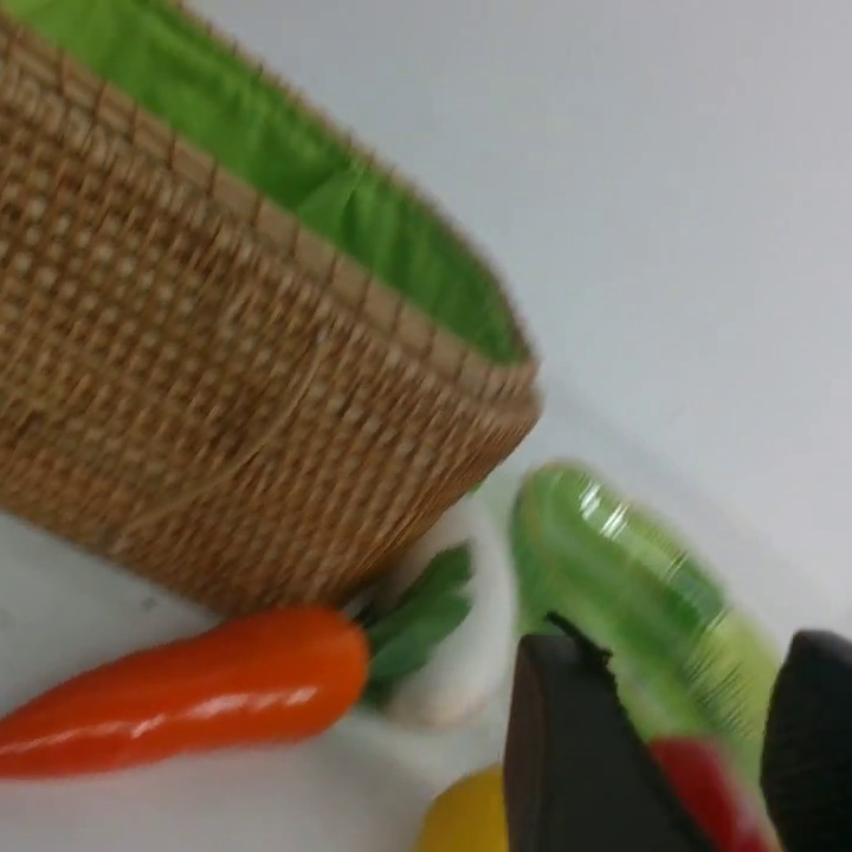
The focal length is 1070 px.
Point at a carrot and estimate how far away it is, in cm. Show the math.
Position in the image: (249, 684)
Edge pixels: (200, 634), (235, 745)
Apparent size = √((235 − 200)² + (745 − 634)²) = 116 px
Real size ≈ 3.4 cm
Distance from the camera = focal length × real size / apparent size = 1070 × 3.4 / 116 = 31.4 cm
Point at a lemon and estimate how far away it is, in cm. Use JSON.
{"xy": [465, 818], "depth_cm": 32.1}
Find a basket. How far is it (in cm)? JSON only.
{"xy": [18, 291], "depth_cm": 29.8}
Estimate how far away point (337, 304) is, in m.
0.315
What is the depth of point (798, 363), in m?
0.882
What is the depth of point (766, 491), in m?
0.962
